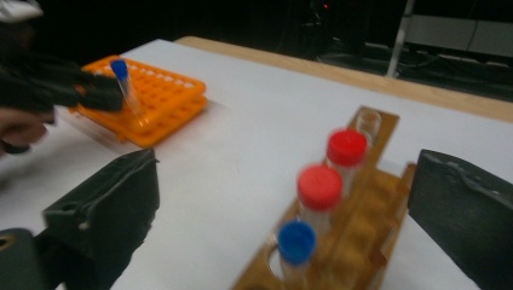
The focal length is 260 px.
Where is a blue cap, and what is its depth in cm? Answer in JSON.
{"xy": [297, 235], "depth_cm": 11.3}
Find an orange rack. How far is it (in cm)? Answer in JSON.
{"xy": [172, 99], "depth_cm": 35.5}
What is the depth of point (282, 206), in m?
0.270
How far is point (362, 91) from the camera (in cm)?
42.7
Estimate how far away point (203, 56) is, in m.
0.584
